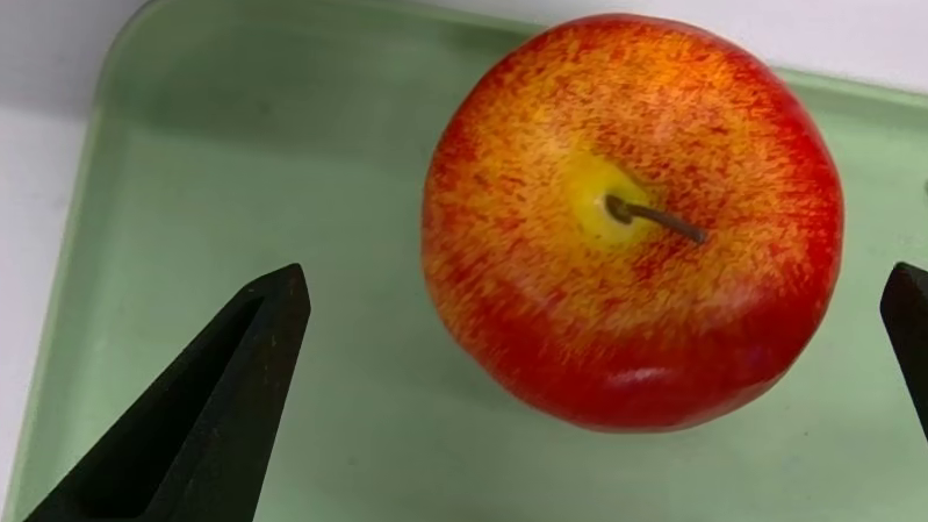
**To get the apple out of the picture by the longest sideways route, do I slide it right or left?
[A] right [B] left**
[B]

**Counting pixel columns from the left edge, does the apple come after the middle column?
[A] no [B] yes**
[B]

